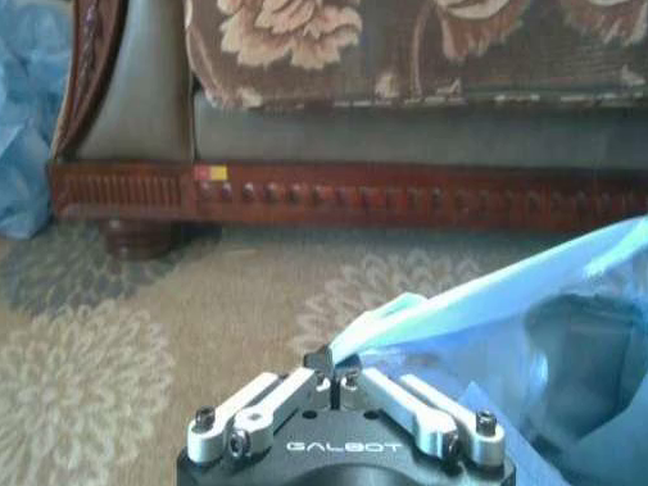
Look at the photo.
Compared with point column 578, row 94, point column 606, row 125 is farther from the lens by 11 centimeters.
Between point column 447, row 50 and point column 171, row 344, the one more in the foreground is point column 447, row 50.
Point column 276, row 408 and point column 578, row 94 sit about 59 centimeters from each other.
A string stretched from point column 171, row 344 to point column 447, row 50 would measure 51 centimeters.
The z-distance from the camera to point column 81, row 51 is 63 centimeters.
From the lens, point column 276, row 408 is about 13 centimeters away.
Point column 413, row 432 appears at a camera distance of 13 centimeters.
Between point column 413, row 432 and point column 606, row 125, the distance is 71 centimeters.
